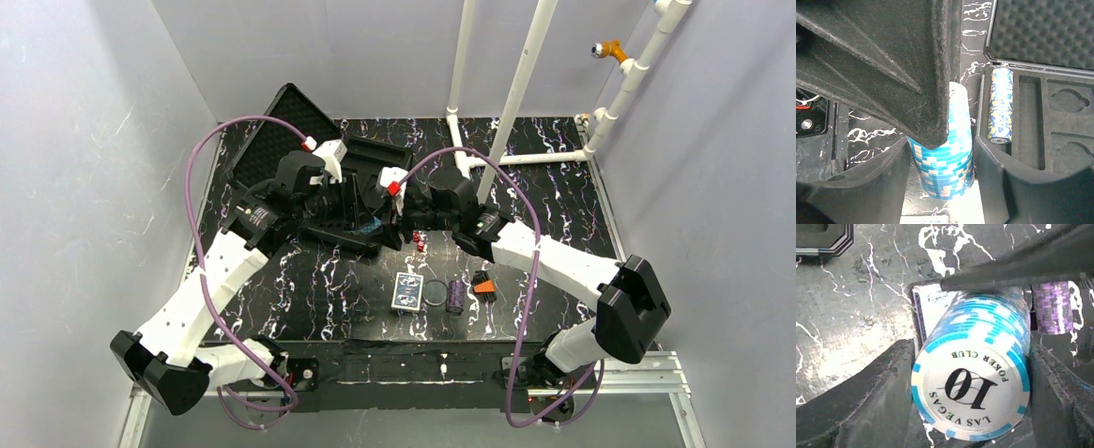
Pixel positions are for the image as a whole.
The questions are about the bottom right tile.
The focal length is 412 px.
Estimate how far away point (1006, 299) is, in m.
0.17
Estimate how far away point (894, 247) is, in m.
0.39
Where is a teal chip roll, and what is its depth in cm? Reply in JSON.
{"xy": [971, 360], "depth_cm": 13.1}
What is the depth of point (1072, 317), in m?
0.45
